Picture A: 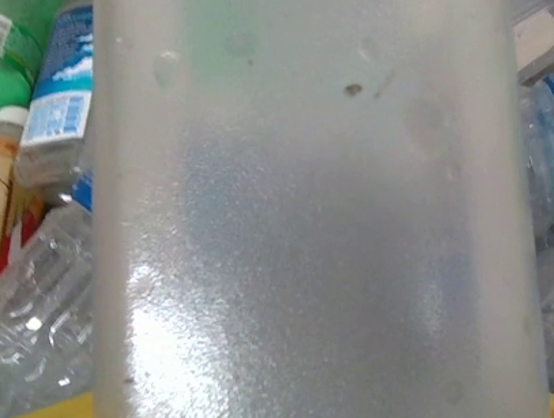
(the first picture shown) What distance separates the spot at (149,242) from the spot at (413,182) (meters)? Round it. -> 0.03
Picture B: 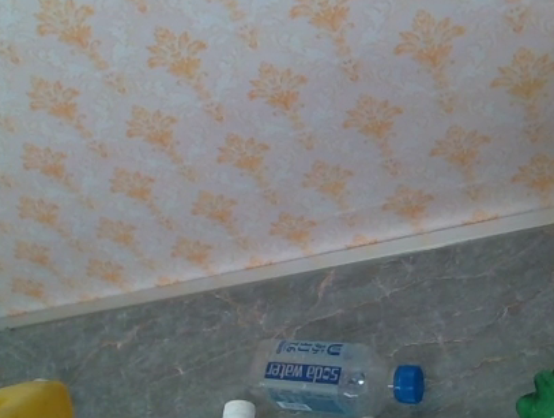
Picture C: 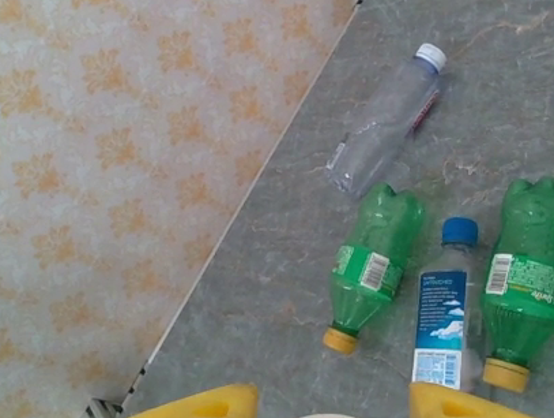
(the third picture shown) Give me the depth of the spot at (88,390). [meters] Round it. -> 0.77
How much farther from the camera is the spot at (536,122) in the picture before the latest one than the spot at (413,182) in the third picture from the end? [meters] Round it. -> 0.42
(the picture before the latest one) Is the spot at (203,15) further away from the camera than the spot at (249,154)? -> no
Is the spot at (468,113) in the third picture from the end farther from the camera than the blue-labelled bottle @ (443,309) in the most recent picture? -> no
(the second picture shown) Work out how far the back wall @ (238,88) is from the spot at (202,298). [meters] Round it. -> 0.30
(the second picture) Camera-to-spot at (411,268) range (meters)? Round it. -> 0.57
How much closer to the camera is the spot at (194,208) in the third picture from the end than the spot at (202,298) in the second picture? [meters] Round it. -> 0.62
